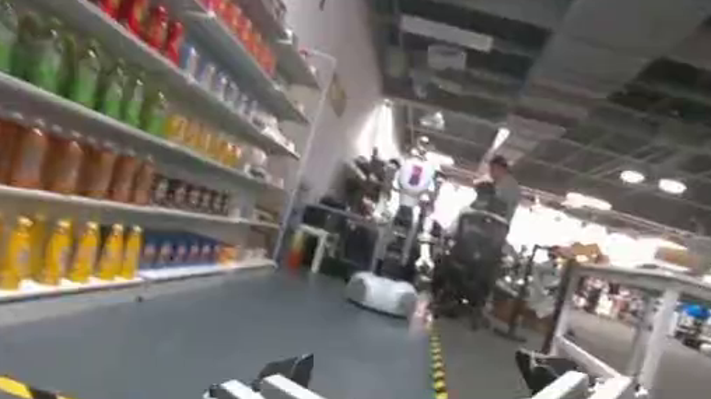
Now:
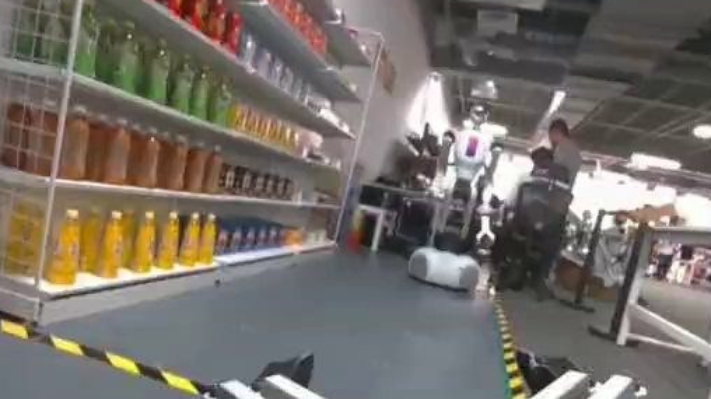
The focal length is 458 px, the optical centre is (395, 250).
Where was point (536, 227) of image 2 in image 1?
[474, 257]
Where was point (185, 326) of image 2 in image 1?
[94, 346]
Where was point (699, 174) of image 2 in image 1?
[626, 215]
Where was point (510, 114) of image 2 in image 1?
[456, 145]
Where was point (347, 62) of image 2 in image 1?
[296, 82]
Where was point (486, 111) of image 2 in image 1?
[431, 142]
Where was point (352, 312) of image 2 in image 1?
[282, 336]
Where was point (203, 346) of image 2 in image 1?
[112, 368]
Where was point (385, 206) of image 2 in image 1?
[328, 228]
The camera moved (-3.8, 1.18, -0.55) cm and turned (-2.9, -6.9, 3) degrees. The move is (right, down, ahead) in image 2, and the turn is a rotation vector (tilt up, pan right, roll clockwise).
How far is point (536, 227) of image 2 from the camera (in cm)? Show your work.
In image 1: (474, 257)
Lens distortion: small
With the camera's turn undone = (474, 257) rotated by (2.9, 6.9, -3) degrees = (532, 228)
Disparity in x = 532 − 536 = -4 px, too small to triangulate
Depth by eye ≈ 373.4 cm
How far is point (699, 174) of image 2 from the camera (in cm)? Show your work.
In image 1: (626, 215)
Lens distortion: small
With the camera's turn undone = (626, 215) rotated by (2.9, 6.9, -3) degrees = (699, 174)
Disparity in x = 699 − 699 = 0 px, too small to triangulate
Depth by eye ≈ 570.1 cm
